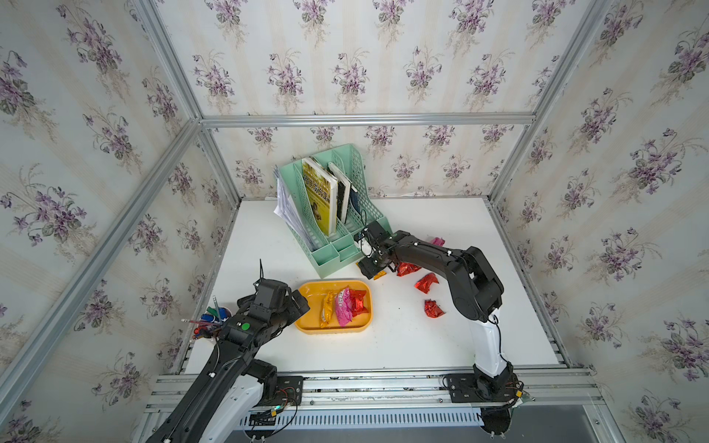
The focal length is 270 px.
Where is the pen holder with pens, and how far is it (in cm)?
(215, 316), 78.2 cm
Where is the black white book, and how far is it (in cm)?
(343, 184), 98.2 cm
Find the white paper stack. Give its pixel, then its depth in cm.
(284, 208), 79.6 cm
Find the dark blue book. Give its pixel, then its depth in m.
(355, 201), 1.058 m
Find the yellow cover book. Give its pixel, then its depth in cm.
(322, 187), 94.6 cm
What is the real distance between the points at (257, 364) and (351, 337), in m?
0.287
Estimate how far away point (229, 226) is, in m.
1.189
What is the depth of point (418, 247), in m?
0.658
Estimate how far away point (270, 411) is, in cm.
70.7
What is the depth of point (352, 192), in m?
1.021
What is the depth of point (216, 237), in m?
1.113
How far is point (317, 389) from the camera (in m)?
0.758
